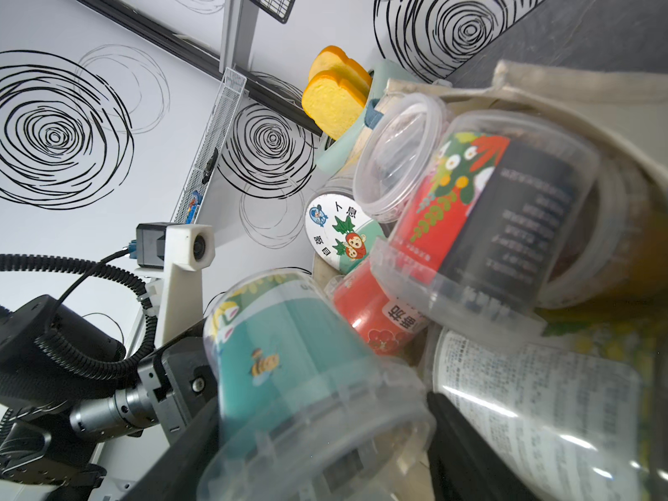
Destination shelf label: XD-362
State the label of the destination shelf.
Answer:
XD-362
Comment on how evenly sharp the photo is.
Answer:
Much of the scene is reasonably clear, but the right edge is noticeably blurry.
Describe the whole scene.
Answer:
A gripper holds a clear plastic container with a teal label, next to a box of other clear containers with colourful labels. Black robot-like hardware with a ribbed cable and a small camera is on the left. Behind it is a white surface patterned with black concentric scribbled circles, and two yellow bread-shaped objects sit near the top.
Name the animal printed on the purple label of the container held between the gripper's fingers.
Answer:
The label is teal, not purple; it shows a bee.
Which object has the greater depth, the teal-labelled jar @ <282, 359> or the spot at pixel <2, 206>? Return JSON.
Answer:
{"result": "spot at pixel <2, 206>"}
